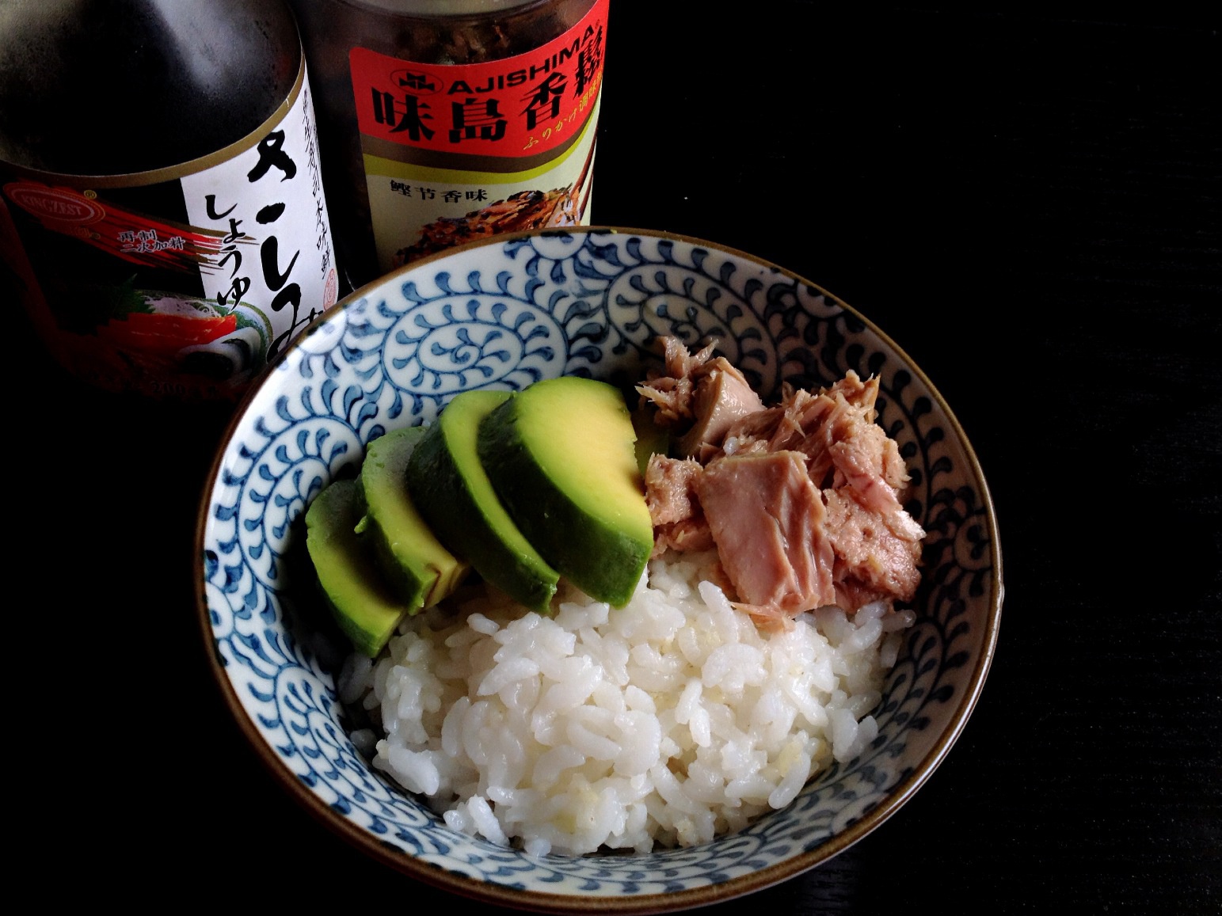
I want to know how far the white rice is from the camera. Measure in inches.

11.8 in

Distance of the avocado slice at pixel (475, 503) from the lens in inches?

11.7 in

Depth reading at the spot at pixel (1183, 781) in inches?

12.9 in

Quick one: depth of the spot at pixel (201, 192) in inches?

11.9 in

